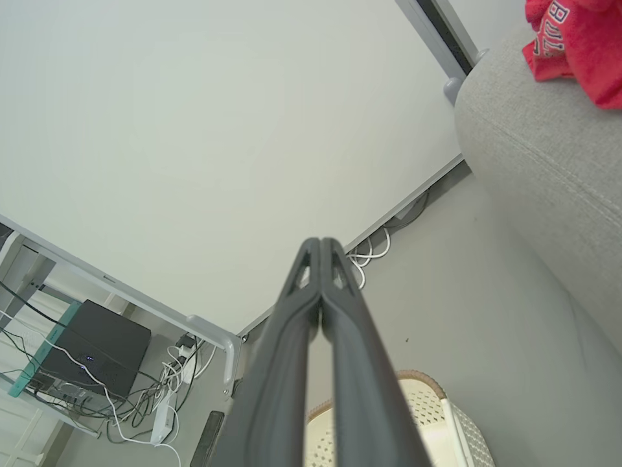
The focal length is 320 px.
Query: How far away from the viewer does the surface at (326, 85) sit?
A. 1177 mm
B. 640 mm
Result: B
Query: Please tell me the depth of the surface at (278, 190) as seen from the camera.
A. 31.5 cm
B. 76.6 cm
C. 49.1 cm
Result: B
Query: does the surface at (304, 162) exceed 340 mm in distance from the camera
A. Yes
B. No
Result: A
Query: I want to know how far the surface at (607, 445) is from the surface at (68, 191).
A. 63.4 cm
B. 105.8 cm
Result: B
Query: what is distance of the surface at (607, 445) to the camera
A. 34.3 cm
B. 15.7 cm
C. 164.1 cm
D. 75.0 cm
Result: A
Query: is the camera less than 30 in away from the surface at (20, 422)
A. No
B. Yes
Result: A
